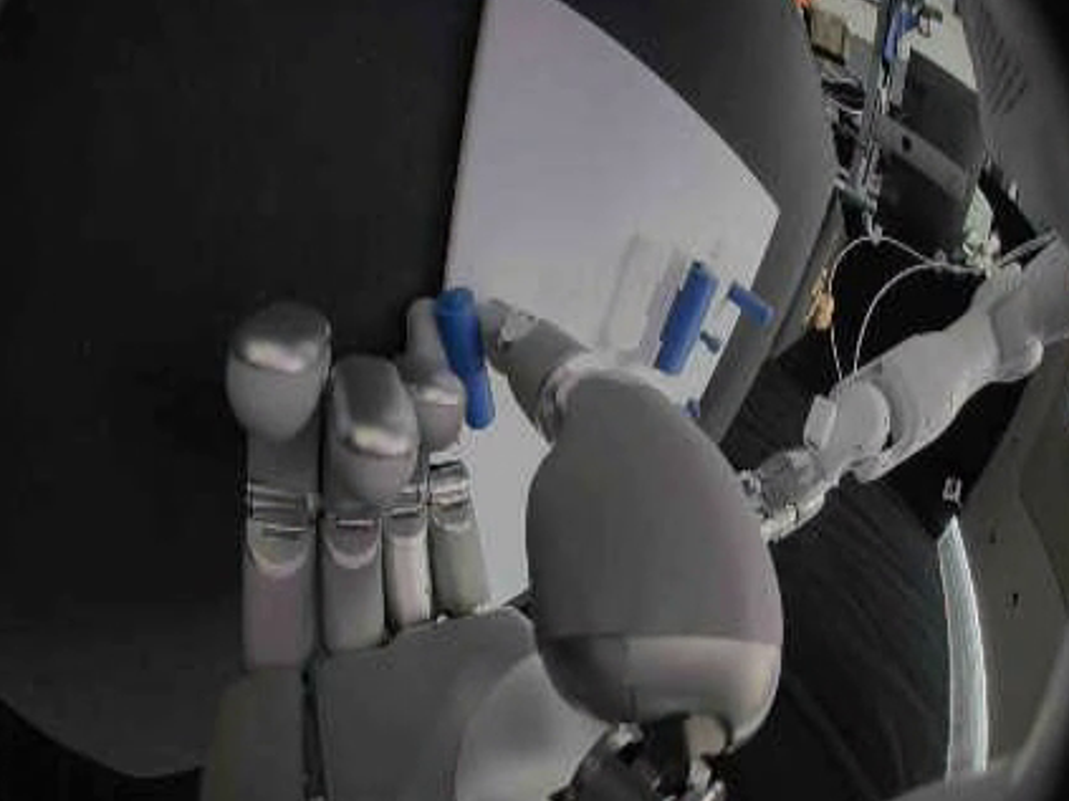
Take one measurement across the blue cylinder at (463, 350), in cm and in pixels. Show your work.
Actual span ≈ 5.4 cm
Edges: (450, 289), (481, 427)
Apparent span = sqrt((481 - 450)^2 + (427 - 289)^2) = 141 px
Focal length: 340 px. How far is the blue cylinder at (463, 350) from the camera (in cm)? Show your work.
Distance from the camera = focal length * actual span / apparent span = 340 * 5.4 / 141 = 13.0 cm
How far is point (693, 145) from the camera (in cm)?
14.7
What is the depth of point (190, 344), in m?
0.086
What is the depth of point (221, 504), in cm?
12.0
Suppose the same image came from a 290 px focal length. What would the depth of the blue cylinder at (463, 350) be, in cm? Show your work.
Distance from the camera = focal length * actual span / apparent span = 290 * 5.4 / 141 = 11.1 cm
